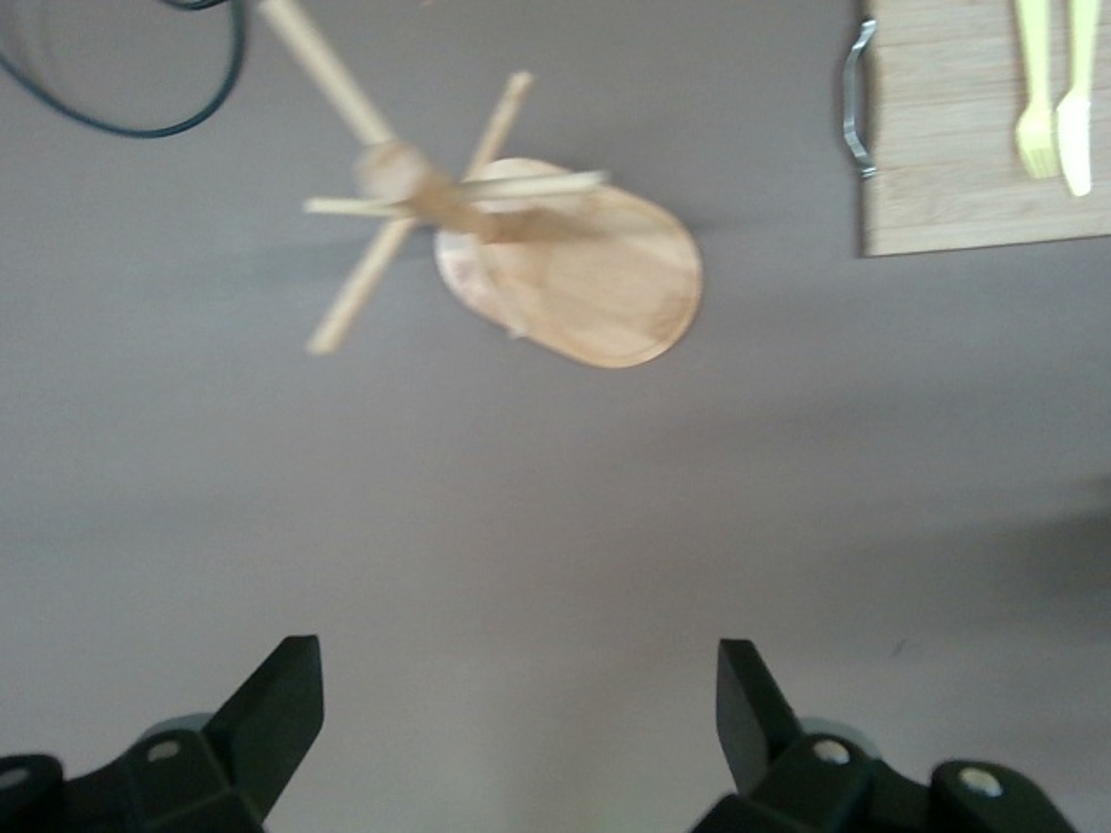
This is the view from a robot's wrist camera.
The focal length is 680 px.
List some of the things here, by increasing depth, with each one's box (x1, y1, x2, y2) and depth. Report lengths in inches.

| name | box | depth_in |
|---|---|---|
| yellow knife | [1057, 0, 1101, 196] | 20.0 |
| wooden tray | [863, 0, 1111, 255] | 20.1 |
| yellow fork | [1016, 0, 1059, 179] | 20.1 |
| wooden mug tree | [259, 0, 701, 368] | 21.5 |
| wooden tray | [436, 158, 701, 368] | 21.5 |

